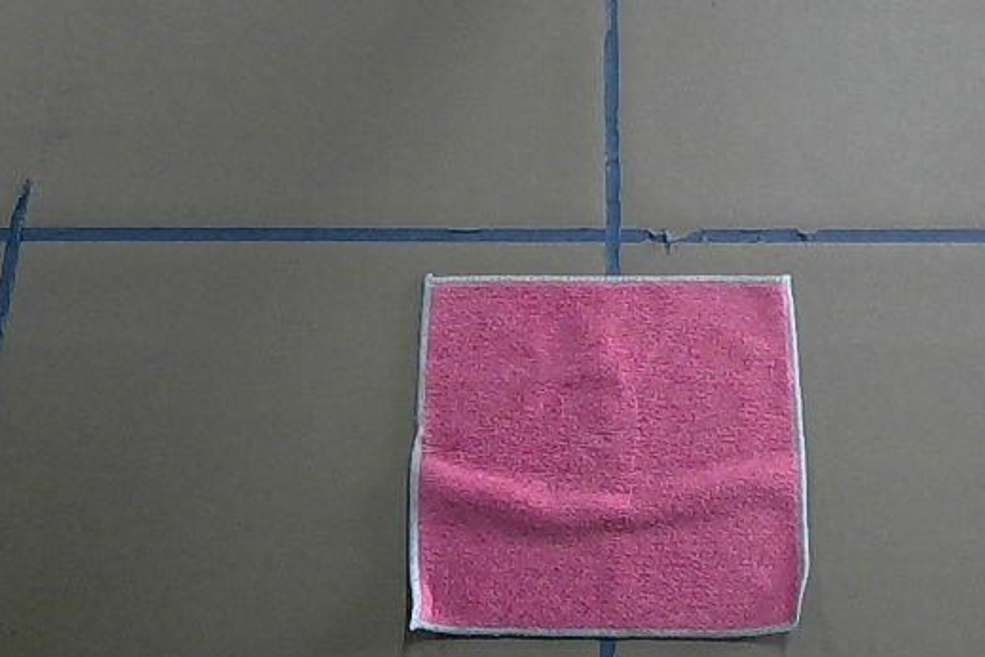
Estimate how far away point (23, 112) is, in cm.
92.7
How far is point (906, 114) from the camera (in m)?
0.933
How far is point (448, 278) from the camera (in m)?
0.883
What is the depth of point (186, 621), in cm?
80.0
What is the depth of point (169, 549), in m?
0.818
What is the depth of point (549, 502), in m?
0.820
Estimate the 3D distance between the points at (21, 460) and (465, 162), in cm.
34.7
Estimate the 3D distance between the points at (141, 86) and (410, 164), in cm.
20.2
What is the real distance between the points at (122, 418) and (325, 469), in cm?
13.9
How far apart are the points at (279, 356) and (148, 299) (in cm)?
10.2
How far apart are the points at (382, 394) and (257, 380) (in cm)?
8.1
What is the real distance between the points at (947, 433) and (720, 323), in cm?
16.3
